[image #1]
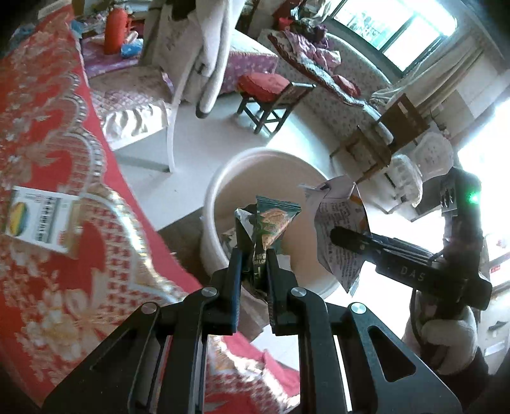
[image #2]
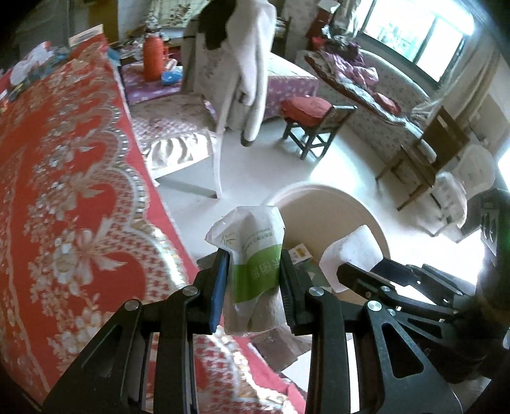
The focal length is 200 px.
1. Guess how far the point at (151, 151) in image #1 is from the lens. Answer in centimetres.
100 cm
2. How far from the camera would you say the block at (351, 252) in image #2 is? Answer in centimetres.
15 cm
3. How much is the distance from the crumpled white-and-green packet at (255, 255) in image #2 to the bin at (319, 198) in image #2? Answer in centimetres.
27 cm
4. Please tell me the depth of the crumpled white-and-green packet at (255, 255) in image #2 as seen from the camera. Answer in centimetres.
11 cm
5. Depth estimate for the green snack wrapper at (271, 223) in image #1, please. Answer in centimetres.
13 cm
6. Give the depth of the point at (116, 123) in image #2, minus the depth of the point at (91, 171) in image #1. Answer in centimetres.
11 cm
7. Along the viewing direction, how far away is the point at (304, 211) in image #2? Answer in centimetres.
38 cm
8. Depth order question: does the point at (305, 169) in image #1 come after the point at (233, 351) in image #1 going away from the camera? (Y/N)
Y
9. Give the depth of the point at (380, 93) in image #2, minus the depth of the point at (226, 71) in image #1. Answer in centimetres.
58 cm
